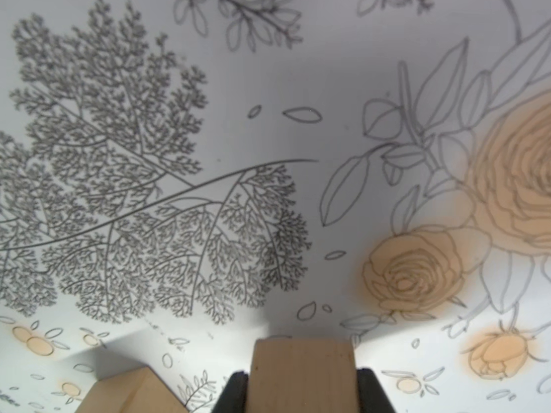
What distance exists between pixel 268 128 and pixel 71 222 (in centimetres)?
6.8

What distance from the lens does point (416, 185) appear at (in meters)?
0.08

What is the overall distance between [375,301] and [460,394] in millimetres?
47

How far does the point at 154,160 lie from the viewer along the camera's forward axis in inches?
3.53

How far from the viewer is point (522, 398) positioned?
0.10 metres

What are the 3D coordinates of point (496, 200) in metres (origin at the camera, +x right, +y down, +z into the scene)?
(0.053, -0.002, 0.077)

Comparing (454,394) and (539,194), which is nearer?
(539,194)

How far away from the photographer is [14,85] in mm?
87

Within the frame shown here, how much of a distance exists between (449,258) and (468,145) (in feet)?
0.10

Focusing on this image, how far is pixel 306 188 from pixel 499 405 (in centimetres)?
9.7

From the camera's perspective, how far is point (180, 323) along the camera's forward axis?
117 millimetres

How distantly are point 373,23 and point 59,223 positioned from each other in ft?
0.34

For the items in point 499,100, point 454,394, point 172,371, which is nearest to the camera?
point 499,100

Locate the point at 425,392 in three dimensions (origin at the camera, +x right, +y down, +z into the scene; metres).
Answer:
(0.051, 0.059, 0.111)

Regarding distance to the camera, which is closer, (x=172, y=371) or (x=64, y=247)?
(x=64, y=247)

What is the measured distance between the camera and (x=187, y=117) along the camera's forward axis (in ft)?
0.27

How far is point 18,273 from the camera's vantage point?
0.12 metres

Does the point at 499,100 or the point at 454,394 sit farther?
the point at 454,394

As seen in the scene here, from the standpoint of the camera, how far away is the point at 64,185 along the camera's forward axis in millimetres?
99

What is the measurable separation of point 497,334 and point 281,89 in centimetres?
9.0

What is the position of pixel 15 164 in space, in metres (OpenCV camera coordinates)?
(-0.073, -0.011, 0.098)

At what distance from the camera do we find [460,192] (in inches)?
3.06

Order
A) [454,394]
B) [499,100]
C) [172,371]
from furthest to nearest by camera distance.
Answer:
[172,371] > [454,394] > [499,100]
